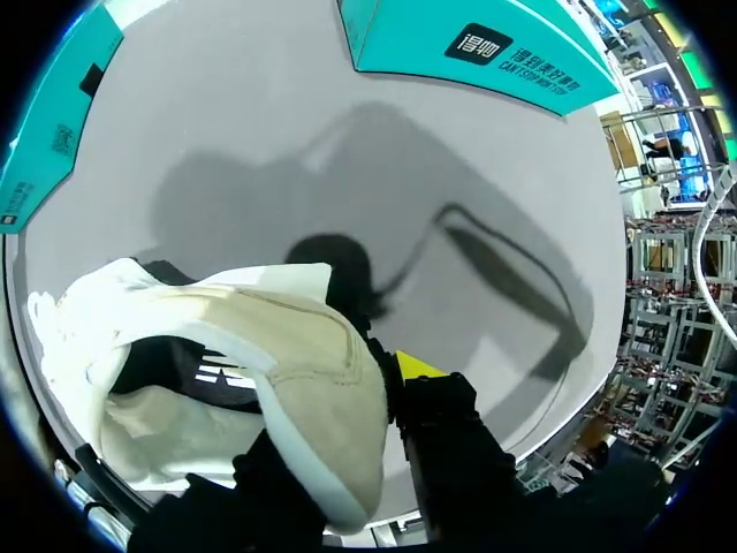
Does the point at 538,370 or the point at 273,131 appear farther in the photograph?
the point at 538,370

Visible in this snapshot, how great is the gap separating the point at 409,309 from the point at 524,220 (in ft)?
0.566

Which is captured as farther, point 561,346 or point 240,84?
point 561,346

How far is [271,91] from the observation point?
0.566ft

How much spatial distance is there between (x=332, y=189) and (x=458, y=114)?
16.3 cm

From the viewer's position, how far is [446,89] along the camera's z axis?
213mm

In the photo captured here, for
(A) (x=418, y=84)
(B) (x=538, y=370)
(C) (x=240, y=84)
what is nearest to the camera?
(C) (x=240, y=84)

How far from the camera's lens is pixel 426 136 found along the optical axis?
20.9 centimetres

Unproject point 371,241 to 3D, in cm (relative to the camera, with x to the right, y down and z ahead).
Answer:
(-0.2, -2.0, 20.1)

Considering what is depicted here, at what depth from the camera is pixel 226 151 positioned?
0.168 metres

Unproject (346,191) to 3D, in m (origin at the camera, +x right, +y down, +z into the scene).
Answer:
(-0.023, -0.060, 0.195)

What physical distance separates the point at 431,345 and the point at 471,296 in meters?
0.062

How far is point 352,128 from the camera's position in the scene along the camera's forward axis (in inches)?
7.59

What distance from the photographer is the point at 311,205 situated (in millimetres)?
189

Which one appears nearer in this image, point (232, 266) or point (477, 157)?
point (232, 266)

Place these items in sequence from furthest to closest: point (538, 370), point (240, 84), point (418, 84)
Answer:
point (538, 370)
point (418, 84)
point (240, 84)

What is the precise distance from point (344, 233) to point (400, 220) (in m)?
0.049

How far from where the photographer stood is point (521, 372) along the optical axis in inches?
10.06

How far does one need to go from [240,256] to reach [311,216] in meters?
0.068

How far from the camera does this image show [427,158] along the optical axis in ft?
0.689

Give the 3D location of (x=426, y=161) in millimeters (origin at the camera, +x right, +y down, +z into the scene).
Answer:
(49, -96, 210)

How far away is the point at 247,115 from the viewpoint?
17.0 centimetres

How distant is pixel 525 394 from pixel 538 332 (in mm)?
97
